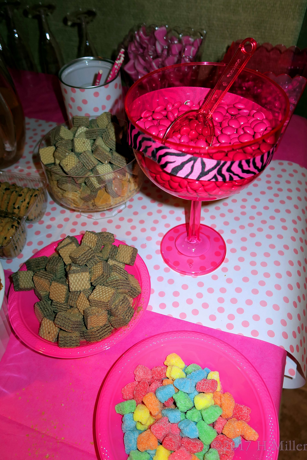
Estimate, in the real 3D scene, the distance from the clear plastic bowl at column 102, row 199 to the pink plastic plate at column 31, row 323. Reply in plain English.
Somewhere around 8.0 in.

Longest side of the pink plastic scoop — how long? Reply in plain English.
That's around 6.3 in.

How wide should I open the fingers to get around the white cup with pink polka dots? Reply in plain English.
Maybe 4.5 in.

